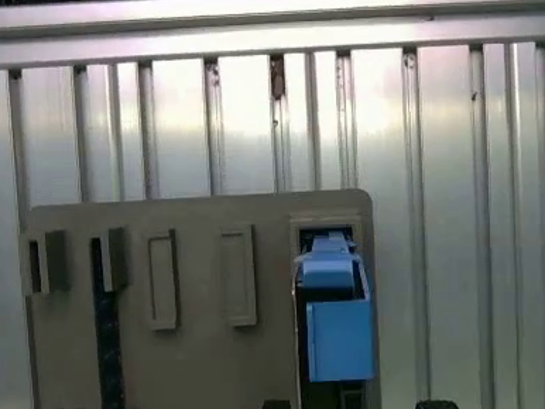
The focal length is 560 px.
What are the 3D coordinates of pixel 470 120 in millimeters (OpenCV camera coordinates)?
(120, -51, 331)

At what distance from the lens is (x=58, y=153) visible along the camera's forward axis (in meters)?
0.354

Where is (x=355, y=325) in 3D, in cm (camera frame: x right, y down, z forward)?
(2.7, 3.9, 18.1)

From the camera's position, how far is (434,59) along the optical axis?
1.085 ft

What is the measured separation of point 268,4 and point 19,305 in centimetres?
24.0

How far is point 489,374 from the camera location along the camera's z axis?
0.339m

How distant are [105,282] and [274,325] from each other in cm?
10.0

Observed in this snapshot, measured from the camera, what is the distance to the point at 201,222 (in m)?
0.337

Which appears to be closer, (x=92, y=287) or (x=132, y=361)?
(x=92, y=287)

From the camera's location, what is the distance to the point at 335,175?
13.35 inches

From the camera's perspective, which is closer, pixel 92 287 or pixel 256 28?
pixel 92 287

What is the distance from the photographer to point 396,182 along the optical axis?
1.102 feet

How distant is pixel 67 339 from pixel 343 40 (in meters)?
0.247

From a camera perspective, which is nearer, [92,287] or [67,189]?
[92,287]

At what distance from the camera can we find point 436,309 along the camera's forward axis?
33.7 centimetres

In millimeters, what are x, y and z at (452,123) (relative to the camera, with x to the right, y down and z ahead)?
(109, -49, 332)

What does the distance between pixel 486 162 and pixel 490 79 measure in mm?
50

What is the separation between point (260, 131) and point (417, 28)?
0.113m

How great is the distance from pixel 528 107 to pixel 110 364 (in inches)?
11.46

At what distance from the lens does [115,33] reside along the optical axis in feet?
1.153

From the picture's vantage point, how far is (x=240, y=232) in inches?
12.83
